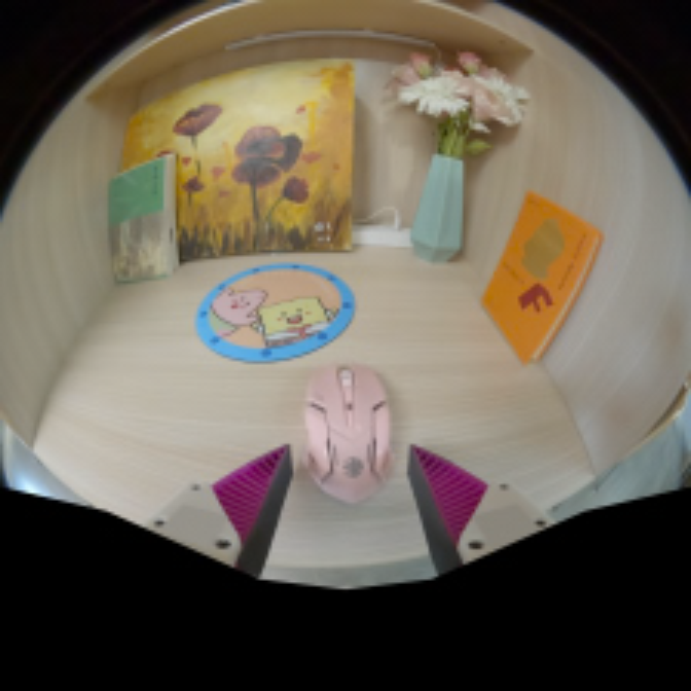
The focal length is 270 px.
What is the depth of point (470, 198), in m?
0.432
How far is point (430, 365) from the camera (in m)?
0.281
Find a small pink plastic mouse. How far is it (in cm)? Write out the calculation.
Location: (347, 411)
Endpoints: (310, 433), (387, 433)
Apparent size = 387 − 310 = 77 px
Actual size ≈ 5.5 cm
Depth = focal length × actual size / apparent size = 270 × 5.5 / 77 = 19.3 cm
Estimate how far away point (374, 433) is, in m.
0.184
